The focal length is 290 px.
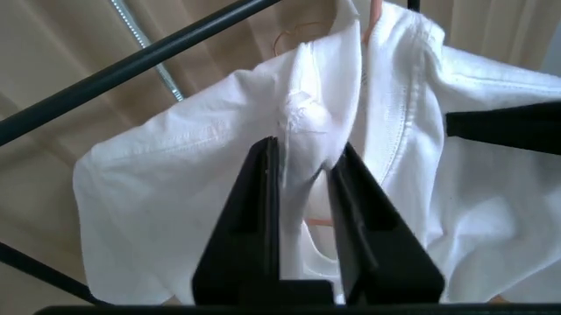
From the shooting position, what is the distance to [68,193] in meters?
0.598

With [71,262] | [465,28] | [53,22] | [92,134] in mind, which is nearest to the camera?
[53,22]

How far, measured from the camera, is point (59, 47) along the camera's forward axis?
1.515ft

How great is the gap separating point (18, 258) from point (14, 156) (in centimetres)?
21.6

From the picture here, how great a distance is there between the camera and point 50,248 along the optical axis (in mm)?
647

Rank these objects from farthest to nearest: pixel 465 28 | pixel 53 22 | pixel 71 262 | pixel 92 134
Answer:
pixel 465 28 → pixel 71 262 → pixel 92 134 → pixel 53 22

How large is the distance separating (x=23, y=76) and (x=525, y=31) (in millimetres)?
1508

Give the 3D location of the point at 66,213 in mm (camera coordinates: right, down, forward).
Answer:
(-456, 124, 617)

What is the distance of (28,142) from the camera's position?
1.676 feet

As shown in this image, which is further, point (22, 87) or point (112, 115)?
point (112, 115)

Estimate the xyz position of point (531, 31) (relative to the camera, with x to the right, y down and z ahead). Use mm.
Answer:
(963, -473, 1075)

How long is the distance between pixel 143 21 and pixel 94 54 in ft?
0.336

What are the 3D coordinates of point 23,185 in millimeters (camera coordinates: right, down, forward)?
(-486, 57, 547)

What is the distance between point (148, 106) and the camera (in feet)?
1.893

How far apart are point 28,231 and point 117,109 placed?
33.1 centimetres

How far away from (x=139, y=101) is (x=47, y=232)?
14.23 inches

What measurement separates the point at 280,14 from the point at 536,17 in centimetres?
105.8

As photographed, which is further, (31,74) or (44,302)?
(44,302)

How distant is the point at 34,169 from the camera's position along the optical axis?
0.541m

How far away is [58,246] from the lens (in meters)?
0.653

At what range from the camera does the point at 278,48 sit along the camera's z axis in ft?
2.083

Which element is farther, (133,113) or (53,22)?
(133,113)

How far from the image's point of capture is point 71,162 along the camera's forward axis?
557 millimetres
